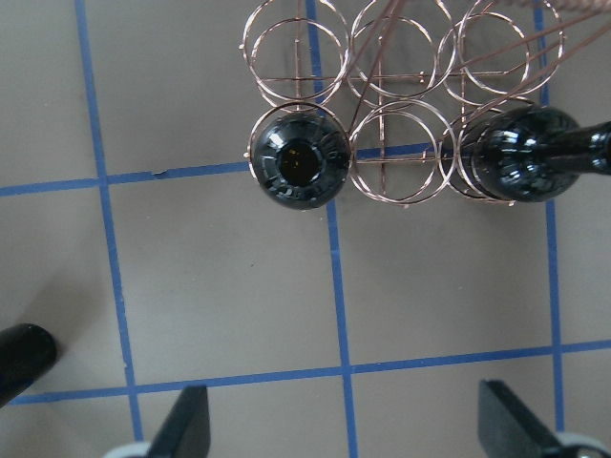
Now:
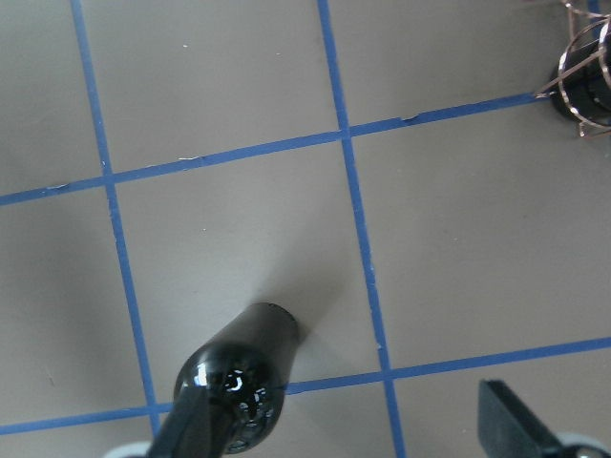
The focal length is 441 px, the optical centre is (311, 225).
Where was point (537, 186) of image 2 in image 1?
[263, 240]
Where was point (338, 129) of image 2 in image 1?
[97, 176]
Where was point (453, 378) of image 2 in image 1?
hidden
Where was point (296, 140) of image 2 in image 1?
[60, 183]
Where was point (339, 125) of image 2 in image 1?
[97, 173]
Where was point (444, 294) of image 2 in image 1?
[182, 325]
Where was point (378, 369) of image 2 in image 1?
[124, 385]
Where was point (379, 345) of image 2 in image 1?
[126, 365]
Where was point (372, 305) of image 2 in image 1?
[121, 331]
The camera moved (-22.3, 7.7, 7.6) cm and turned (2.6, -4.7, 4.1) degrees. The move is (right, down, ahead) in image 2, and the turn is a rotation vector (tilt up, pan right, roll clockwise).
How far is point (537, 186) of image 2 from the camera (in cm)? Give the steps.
Same point in image 1: (263, 240)
Lens distortion: small
With the camera's turn undone = (263, 240) rotated by (-2.6, 4.7, -4.1) degrees = (301, 262)
Shift in x = 301 - 537 = -236 px
Pixels from centre = 301 - 311 = -10 px
Depth = (focal length * move right - pixels from centre * move ahead) / shift = (441 * (-22.3) - (-10) * 7.6) / (-236) = (-9834.3 - (-76)) / (-236) = -9758.3 / (-236) = 41.3 cm
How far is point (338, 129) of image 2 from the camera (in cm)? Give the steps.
Same point in image 1: (97, 176)
Lens distortion: small
With the camera's turn undone = (97, 176) rotated by (-2.6, 4.7, -4.1) degrees = (139, 211)
Shift in x = 139 - 338 = -199 px
Pixels from centre = 139 - 311 = -172 px
Depth = (focal length * move right - pixels from centre * move ahead) / shift = (441 * (-22.3) - (-172) * 7.6) / (-199) = (-9834.3 - (-1307.2)) / (-199) = -8527.1 / (-199) = 42.8 cm
